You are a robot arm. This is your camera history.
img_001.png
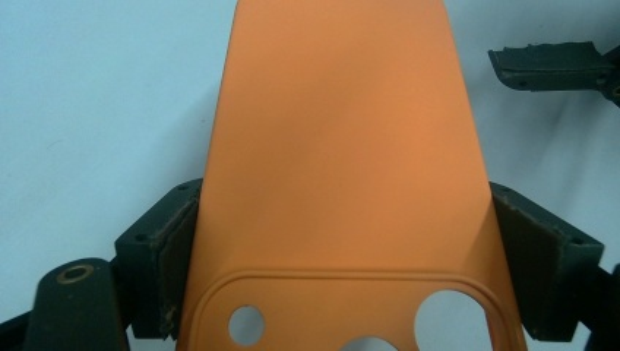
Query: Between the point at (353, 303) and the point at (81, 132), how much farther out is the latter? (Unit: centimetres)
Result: 10.6 cm
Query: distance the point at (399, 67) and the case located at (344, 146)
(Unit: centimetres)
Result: 3.1 cm
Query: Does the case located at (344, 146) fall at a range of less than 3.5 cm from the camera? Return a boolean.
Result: false
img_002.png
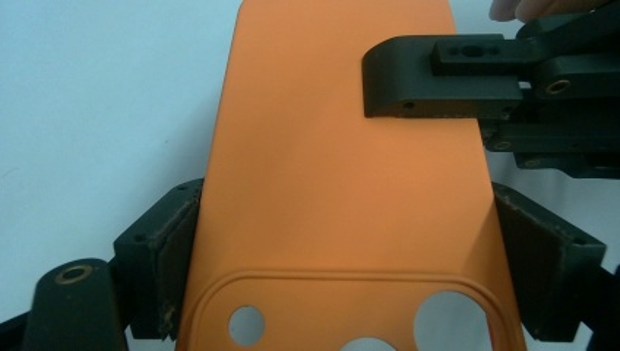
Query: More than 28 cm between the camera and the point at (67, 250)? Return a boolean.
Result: false
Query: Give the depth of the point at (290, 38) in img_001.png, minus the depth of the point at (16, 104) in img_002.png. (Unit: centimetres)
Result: -8.4 cm
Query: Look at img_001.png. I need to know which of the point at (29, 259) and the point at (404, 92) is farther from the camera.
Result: the point at (29, 259)
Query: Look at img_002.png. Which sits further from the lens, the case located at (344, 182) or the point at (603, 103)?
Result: the point at (603, 103)
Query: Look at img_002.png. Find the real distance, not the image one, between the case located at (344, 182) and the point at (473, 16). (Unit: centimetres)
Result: 23.8 cm
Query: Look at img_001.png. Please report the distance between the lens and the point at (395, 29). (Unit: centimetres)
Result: 9.6 cm
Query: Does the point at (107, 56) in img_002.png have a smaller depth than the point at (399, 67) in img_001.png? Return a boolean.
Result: false
